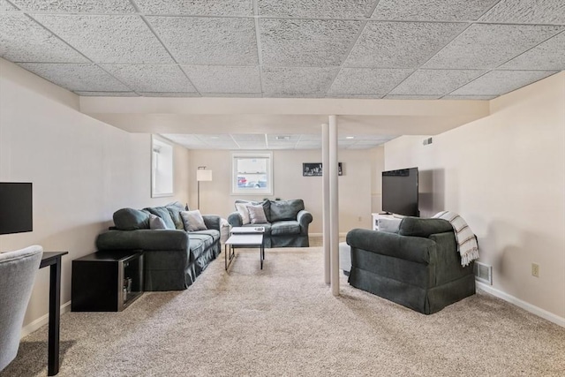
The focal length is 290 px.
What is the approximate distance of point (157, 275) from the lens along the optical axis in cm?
328

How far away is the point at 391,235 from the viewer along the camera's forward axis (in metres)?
2.87

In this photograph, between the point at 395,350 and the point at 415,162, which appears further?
the point at 415,162

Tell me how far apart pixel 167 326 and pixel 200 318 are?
0.28 meters

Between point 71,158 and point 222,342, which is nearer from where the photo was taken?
point 222,342

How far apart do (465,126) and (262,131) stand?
8.38 ft

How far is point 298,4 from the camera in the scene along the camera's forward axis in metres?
1.52

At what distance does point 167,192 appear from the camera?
566 centimetres

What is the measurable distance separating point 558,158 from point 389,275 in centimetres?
176

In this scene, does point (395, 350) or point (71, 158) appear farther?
point (71, 158)

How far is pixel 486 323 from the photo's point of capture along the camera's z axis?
8.02 ft

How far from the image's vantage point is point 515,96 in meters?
2.85

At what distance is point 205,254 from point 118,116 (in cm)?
215

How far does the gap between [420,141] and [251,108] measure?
2.98m

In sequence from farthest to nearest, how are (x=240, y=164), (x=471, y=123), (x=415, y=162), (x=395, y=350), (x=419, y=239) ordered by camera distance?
(x=240, y=164) → (x=415, y=162) → (x=471, y=123) → (x=419, y=239) → (x=395, y=350)

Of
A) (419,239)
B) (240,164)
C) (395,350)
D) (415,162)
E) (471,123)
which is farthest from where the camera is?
(240,164)

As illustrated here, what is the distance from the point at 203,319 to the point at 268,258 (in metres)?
2.29

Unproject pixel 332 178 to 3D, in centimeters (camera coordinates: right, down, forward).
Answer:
(57, -11, 327)

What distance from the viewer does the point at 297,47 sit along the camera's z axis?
198 cm

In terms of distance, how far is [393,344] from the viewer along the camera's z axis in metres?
2.12

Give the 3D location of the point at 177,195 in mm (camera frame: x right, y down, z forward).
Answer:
(-2233, 151, 6137)

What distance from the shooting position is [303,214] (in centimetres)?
573

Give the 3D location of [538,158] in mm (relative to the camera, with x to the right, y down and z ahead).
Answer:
(2327, -273, 2617)
